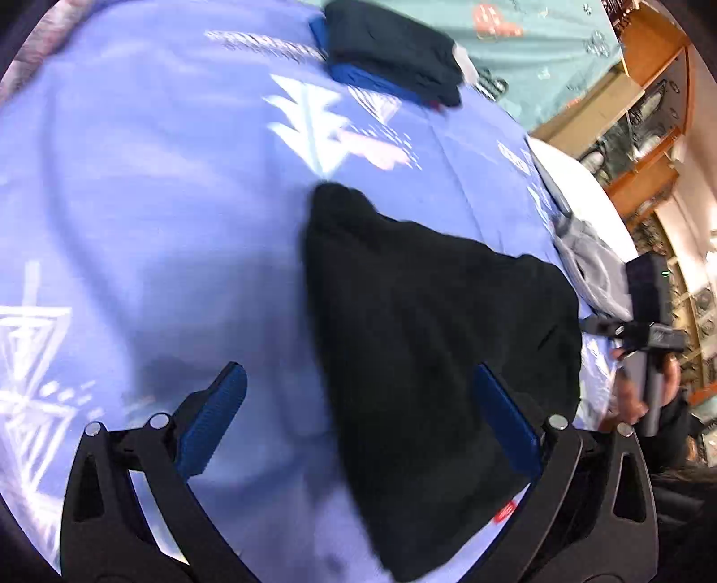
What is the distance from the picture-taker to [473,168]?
15.14 inches

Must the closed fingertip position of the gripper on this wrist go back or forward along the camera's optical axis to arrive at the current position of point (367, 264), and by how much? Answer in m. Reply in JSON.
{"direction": "forward", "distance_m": 0.033}

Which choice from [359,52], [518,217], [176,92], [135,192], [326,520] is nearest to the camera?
[326,520]

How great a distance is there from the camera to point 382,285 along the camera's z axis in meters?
0.159

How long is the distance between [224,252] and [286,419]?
96mm

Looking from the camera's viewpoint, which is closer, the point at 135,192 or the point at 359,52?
the point at 135,192

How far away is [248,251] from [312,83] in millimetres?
243

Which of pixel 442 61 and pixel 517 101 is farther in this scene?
pixel 517 101

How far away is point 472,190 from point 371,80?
20.5cm

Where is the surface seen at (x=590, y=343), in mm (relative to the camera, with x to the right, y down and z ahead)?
(461, 114, 388)

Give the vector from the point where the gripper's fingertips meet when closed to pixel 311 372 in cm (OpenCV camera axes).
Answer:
(-2.4, 1.1, 0.7)

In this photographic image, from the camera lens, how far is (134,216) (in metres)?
0.119

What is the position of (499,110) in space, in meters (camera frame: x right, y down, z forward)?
(0.419, -0.514, 0.609)

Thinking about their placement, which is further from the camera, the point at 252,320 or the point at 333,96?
the point at 333,96

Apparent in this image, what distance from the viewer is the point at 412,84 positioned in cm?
30.4

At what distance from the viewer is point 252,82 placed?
207 mm

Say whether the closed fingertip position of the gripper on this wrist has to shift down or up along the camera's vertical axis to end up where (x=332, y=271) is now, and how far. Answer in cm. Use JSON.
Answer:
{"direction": "up", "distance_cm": 4.2}

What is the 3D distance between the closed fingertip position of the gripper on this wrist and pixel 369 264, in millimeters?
58

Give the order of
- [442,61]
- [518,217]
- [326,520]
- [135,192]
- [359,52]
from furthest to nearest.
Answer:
[518,217]
[442,61]
[359,52]
[135,192]
[326,520]

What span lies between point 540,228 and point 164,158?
0.629 metres

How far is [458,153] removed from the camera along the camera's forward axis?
0.374m

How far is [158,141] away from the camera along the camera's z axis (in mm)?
142

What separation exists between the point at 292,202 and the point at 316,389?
12.3cm

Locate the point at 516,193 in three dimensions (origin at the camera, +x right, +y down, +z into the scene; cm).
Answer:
(33.0, -19.1, 47.9)

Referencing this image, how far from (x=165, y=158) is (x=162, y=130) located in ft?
0.109

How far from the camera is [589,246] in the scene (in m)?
0.487

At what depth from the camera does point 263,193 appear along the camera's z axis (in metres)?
0.173
